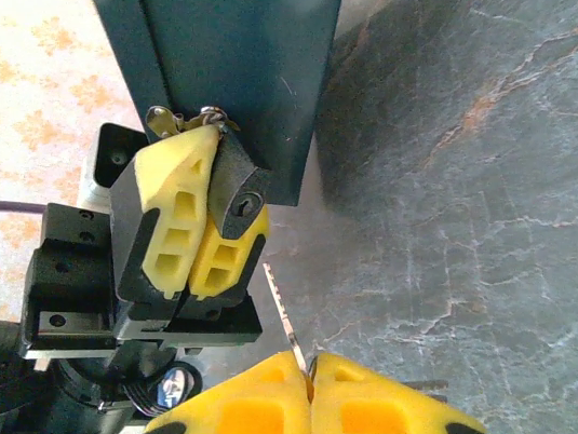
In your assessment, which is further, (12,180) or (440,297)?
(12,180)

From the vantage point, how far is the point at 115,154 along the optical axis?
233mm

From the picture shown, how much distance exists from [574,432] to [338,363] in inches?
2.97

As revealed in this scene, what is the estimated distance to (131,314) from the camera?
165mm

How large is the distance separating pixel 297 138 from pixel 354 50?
94mm

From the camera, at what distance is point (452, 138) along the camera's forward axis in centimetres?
16.5

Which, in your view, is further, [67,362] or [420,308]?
[67,362]

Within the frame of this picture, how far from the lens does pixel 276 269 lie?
0.306m

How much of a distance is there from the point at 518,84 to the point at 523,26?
2.1cm

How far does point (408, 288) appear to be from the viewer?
175mm

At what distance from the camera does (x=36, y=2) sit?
632mm

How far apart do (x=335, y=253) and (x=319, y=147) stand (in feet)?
0.248

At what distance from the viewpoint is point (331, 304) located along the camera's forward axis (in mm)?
230

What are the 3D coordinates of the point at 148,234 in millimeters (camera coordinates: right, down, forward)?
(-51, 6, 157)

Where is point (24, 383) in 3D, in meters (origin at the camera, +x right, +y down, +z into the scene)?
(-0.128, 0.081, 0.211)

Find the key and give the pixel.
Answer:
(284, 313)

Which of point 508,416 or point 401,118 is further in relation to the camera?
point 401,118

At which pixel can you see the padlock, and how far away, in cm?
(237, 194), 14.7 cm

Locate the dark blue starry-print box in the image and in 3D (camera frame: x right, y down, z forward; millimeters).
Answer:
(234, 49), at (-18, -56, 141)

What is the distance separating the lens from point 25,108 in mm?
630
